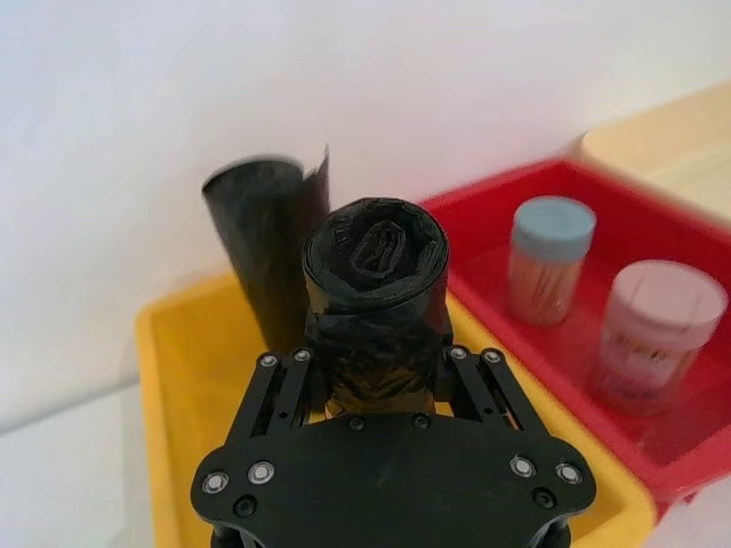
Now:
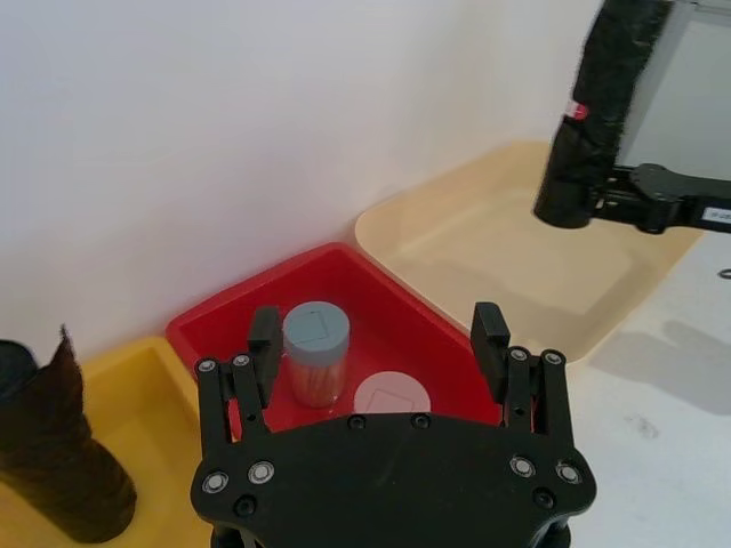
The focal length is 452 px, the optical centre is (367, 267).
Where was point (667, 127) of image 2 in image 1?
out of view
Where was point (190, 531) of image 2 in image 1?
hidden
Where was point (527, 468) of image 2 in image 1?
on the gripper
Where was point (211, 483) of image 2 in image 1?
on the gripper
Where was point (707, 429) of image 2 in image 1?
out of view
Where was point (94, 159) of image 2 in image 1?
out of view
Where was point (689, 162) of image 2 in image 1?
out of view
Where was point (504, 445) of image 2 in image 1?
on the gripper
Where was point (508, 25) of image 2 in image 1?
out of view
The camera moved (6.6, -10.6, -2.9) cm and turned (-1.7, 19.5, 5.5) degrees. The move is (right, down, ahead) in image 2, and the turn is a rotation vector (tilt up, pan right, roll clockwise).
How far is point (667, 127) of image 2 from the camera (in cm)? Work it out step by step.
Match in image 1: out of view, so can't triangulate
Depth ~ 74.6 cm
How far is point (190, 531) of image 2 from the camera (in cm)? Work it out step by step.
Match in image 1: hidden, so can't triangulate
Depth ~ 30.7 cm
